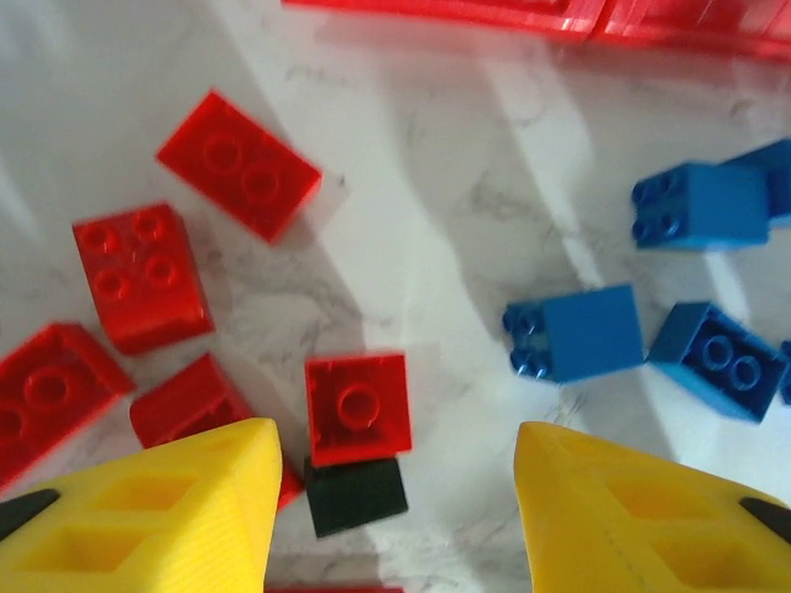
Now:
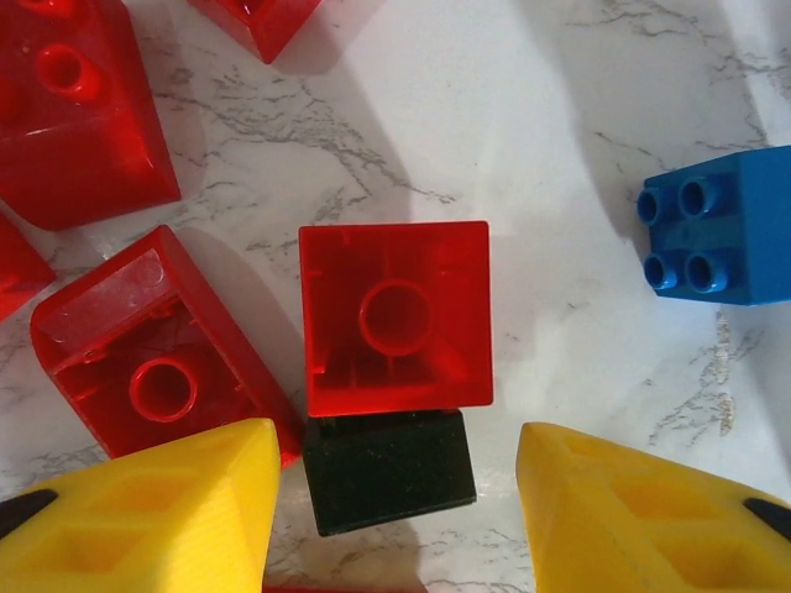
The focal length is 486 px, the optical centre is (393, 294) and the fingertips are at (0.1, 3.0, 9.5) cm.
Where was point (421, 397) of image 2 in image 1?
[373, 451]
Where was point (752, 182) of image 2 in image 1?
[550, 316]
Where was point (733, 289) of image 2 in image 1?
[548, 376]
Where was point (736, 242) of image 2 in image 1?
[547, 349]
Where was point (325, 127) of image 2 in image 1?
[306, 282]
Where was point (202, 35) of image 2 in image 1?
[228, 229]
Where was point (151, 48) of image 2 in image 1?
[196, 238]
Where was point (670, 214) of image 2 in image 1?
[518, 328]
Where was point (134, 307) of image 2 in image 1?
[197, 405]
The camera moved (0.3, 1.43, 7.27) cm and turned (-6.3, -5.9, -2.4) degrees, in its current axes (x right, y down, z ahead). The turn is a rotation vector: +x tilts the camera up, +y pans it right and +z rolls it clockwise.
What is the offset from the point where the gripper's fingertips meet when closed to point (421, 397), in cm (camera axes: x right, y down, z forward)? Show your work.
Match in image 1: (373, 451)
Lens distortion: small
Corrected for the turn = (373, 451) rotated by (6.3, 5.9, 2.4) degrees = (418, 394)
Shift in x = 418 - 421 = -3 px, too small to triangulate
Depth: about 8.3 cm
Right of the camera = (x - centre x) * depth / focal length = (421 - 393) * 8.3 / 486 = 0.5 cm
Down from the camera = (y - centre y) * depth / focal length = (397 - 294) * 8.3 / 486 = 1.8 cm
Offset = (right, down, depth) - fingertips = (0.5, 1.8, 8.3) - (0.1, 3.0, 9.5) = (0.4, -1.2, -1.2) cm
Between the fingers? maybe
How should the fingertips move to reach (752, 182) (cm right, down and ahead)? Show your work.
Match in image 1: (550, 316)
Lens distortion: small
Corrected for the turn = (550, 316) rotated by (6.3, 5.9, 2.4) degrees = (607, 270)
Shift in x = 607 - 752 = -145 px
Pixels from centre = 607 - 393 = 214 px
Depth = (focal length * move right - pixels from centre * move ahead) / shift = (486 * 0.3 - 214 * 7.27) / (-145) = (145.8 - 1555.78) / (-145) = -1409.98 / (-145) = 9.7 cm
Right of the camera = (x - centre x) * depth / focal length = (752 - 393) * 9.7 / 486 = 7.2 cm
Down from the camera = (y - centre y) * depth / focal length = (182 - 294) * 9.7 / 486 = -2.2 cm
Offset = (right, down, depth) - fingertips = (7.2, -2.2, 9.7) - (0.1, 3.0, 9.5) = (7.1, -5.2, 0.2) cm
Between the fingers? no
